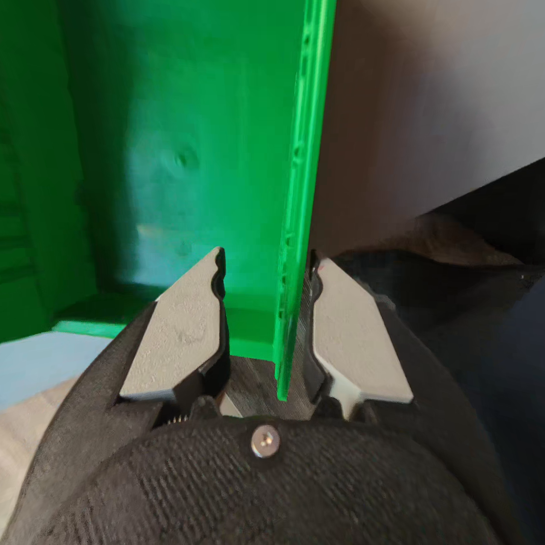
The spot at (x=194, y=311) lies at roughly 0.087 m from the camera.
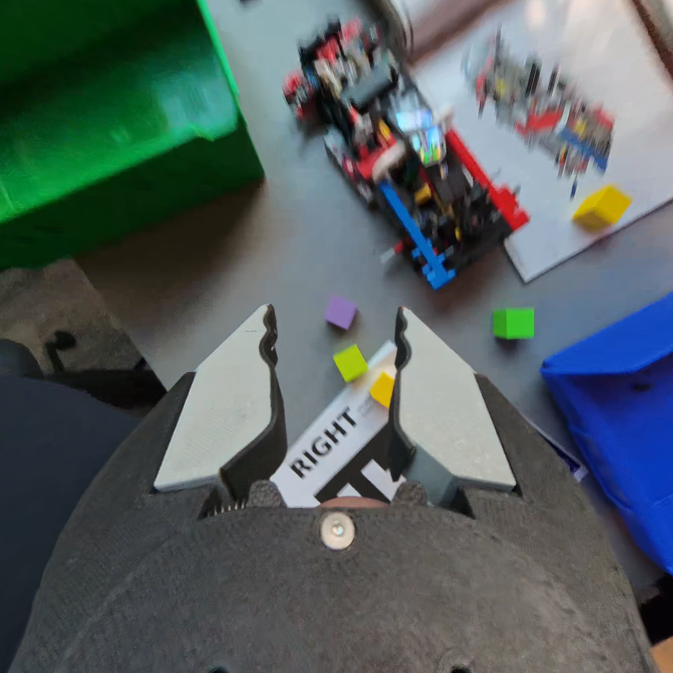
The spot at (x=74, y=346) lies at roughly 1.039 m from the camera.
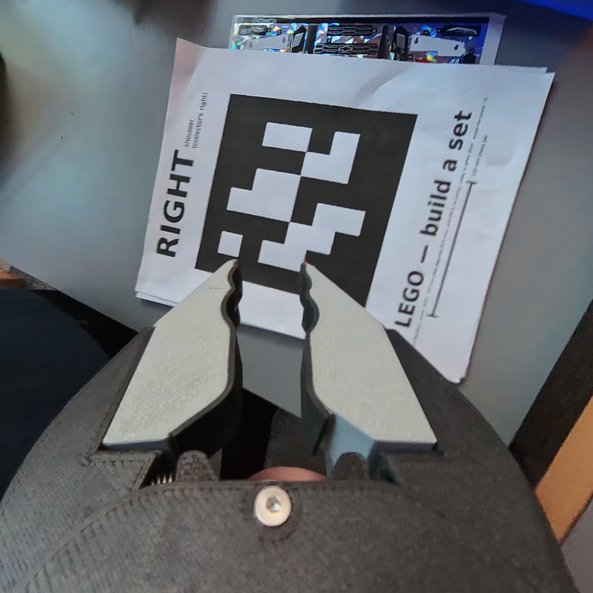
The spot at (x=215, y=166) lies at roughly 0.259 m from the camera.
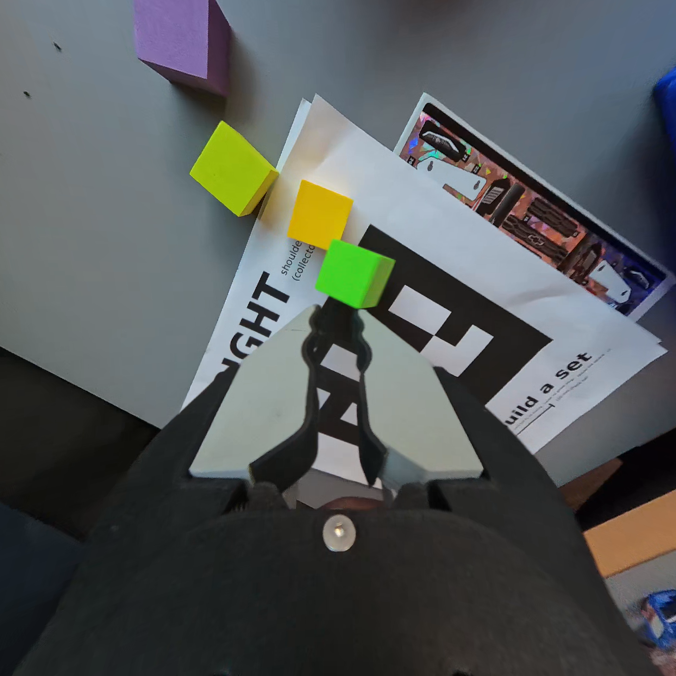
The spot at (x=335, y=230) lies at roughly 0.136 m from the camera.
